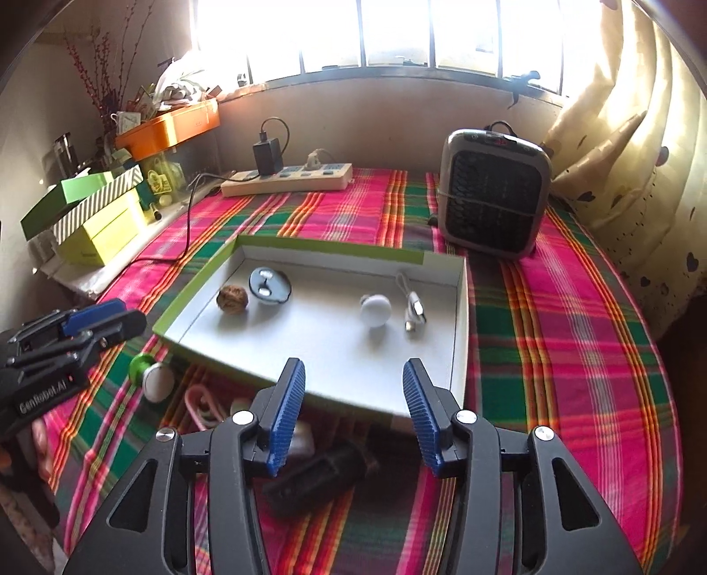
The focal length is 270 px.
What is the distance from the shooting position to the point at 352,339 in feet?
0.695

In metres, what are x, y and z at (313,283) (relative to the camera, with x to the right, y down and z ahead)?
(-0.036, -0.013, 0.261)

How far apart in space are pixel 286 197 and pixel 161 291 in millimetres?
255

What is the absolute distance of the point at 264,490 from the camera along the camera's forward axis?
0.389 feet

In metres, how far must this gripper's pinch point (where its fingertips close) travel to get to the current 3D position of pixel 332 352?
0.078

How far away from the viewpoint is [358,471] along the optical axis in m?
0.126

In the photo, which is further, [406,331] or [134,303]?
[134,303]

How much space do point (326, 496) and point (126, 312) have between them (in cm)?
16.6

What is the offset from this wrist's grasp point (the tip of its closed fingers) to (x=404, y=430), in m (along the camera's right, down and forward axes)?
(0.031, 0.045, 0.021)

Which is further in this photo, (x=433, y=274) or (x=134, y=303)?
(x=134, y=303)

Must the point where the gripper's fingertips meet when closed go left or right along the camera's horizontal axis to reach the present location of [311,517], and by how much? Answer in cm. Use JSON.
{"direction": "left", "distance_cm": 2.4}

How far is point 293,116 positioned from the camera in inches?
19.87

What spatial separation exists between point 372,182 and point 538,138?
0.362 meters

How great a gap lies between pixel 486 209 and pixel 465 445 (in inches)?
9.45

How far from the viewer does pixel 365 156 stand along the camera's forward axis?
53.1cm

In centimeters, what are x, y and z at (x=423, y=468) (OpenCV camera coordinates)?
(4.4, 10.5, 13.9)

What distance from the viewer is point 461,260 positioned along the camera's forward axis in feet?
0.726

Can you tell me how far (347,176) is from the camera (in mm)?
439

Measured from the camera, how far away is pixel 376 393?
7.04 inches

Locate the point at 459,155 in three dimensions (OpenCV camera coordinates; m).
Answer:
(0.104, -0.137, 0.223)

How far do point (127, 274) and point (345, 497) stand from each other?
42.4 cm

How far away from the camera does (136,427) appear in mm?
157

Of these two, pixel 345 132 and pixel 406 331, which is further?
pixel 345 132

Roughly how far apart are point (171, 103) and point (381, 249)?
54.3cm

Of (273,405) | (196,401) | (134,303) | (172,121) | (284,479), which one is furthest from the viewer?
(172,121)

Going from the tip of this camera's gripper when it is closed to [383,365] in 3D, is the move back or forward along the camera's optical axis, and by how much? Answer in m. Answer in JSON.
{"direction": "forward", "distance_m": 0.065}

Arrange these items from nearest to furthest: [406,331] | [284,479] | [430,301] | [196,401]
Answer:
[284,479]
[196,401]
[406,331]
[430,301]
